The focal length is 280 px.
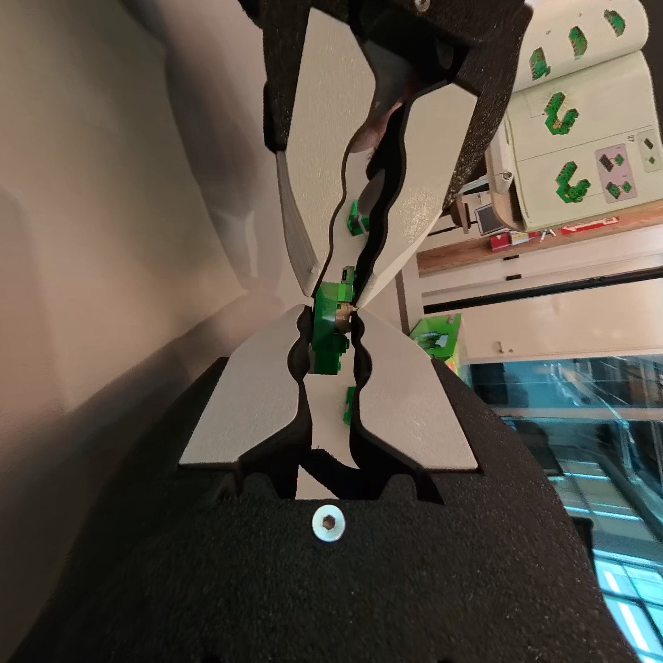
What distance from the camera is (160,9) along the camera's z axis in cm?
13.3

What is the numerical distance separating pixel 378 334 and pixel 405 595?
75mm

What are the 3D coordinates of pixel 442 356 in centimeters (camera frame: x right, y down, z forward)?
(13.1, 3.0, 32.8)

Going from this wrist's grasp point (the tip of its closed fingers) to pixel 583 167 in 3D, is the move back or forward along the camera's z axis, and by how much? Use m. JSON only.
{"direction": "forward", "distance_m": 0.233}

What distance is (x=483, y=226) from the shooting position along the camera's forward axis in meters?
2.628

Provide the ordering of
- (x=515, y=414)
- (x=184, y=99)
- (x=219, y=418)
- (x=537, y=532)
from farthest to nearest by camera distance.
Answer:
(x=515, y=414) > (x=184, y=99) > (x=219, y=418) > (x=537, y=532)

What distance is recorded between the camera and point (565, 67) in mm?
357

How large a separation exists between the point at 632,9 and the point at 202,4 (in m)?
0.523

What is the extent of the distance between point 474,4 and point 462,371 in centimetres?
36.0

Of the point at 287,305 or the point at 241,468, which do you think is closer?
the point at 241,468

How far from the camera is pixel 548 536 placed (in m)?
0.052

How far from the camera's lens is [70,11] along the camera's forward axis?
101mm

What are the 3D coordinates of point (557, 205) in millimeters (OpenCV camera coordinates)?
(311, -173, 382)

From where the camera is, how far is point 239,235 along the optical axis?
6.32 inches

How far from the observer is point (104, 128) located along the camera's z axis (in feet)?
0.349

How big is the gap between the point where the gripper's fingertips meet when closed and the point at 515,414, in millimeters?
4135

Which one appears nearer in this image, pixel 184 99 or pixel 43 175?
pixel 43 175

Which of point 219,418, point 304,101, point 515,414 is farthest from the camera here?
point 515,414

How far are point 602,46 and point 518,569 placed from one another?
586mm

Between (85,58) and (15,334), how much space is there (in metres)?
0.105

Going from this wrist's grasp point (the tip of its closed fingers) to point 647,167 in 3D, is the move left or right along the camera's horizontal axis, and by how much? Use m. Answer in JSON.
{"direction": "right", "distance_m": 0.412}

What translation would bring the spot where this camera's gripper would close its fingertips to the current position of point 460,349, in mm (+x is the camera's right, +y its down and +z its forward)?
(185, 36, 257)

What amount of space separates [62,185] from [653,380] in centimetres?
452.1

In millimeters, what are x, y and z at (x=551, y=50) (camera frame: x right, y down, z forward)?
(270, -344, 341)

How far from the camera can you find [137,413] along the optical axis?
4.11 inches

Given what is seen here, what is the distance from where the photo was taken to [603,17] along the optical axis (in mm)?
339

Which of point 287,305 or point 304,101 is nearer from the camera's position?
point 304,101
